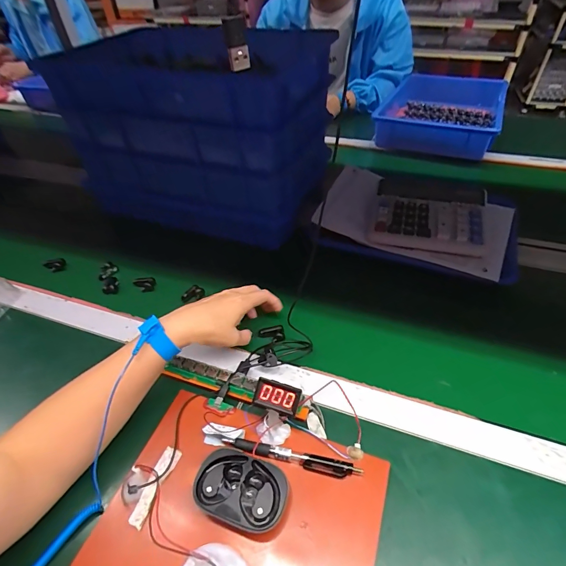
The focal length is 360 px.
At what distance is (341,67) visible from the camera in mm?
1175

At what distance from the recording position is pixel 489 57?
84.66 inches

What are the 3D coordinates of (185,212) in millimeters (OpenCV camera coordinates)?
(-173, -125, 638)

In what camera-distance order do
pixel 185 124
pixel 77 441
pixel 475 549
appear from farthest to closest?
pixel 185 124, pixel 77 441, pixel 475 549

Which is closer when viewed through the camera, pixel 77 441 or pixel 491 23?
pixel 77 441

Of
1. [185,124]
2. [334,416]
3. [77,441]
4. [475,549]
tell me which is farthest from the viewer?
[185,124]

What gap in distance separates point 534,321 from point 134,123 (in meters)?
1.32

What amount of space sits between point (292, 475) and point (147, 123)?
0.54 metres

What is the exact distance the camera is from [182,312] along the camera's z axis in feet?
1.41

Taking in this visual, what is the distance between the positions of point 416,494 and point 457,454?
0.07m

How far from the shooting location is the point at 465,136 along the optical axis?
0.81m

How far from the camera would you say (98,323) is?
533 mm

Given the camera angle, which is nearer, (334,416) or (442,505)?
(442,505)

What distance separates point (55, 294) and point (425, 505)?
58.5 centimetres

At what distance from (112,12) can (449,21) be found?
1.76m

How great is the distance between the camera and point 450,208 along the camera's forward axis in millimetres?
593

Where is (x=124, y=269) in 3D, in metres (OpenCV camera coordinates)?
(-0.272, -0.024, 0.617)

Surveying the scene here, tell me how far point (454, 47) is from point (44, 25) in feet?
6.81

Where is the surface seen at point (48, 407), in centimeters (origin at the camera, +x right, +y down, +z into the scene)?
(-23.2, 12.3, 35.5)

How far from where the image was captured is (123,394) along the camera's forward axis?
1.242 feet

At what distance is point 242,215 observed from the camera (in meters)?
0.60

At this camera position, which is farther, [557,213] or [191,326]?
[557,213]

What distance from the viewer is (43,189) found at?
32.24 inches
